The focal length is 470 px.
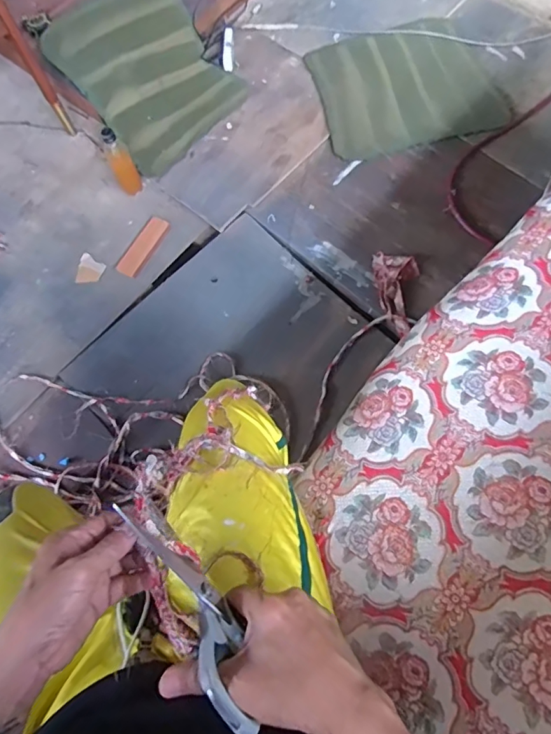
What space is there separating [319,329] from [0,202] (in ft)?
3.155

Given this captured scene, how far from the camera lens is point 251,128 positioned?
131.7 cm

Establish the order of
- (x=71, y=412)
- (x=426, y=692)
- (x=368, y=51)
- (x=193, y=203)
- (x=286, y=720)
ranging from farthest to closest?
(x=368, y=51), (x=193, y=203), (x=71, y=412), (x=426, y=692), (x=286, y=720)

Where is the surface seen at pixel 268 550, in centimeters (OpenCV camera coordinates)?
(-0.7, 18.6, 47.8)

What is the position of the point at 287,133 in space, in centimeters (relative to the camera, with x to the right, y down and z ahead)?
(3.2, -64.1, 129.6)

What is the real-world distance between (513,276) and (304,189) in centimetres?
72.4

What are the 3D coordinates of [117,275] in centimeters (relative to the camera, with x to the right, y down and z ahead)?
(-40.2, -23.2, 119.9)

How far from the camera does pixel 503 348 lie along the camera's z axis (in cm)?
60.4

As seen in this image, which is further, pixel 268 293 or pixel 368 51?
pixel 368 51

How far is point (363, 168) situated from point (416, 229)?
23.1cm

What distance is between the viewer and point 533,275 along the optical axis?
64.7cm

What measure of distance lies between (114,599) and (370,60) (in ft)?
4.983

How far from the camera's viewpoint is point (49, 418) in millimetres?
1105

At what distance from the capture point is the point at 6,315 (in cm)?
119.6

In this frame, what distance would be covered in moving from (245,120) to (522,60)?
83.2 centimetres

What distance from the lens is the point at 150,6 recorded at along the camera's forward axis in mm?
1324

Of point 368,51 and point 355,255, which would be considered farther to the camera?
point 368,51

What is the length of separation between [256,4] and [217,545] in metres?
1.631

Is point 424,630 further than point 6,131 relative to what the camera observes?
No

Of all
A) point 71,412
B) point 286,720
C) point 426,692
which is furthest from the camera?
point 71,412

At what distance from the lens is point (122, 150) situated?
46.89 inches

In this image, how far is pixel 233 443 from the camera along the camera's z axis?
54.0 centimetres

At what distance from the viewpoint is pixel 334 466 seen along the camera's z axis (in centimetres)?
59.2
